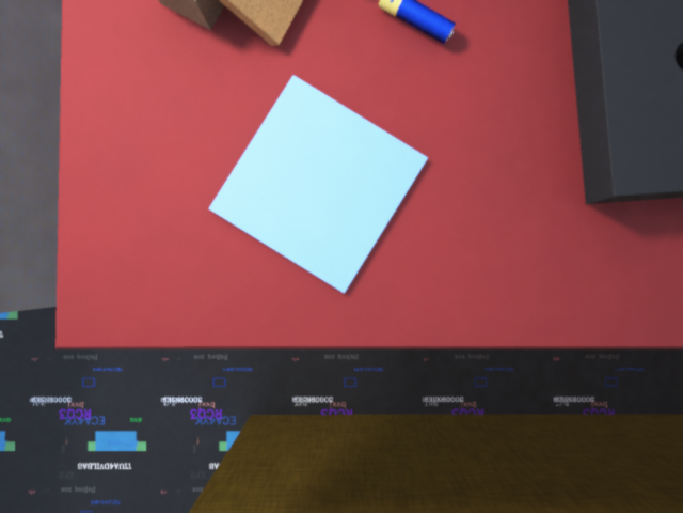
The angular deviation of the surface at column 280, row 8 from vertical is 49 degrees.
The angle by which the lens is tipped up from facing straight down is 2 degrees.
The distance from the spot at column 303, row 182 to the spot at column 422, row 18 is 12.8 cm.
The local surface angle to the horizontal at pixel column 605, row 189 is 90 degrees.
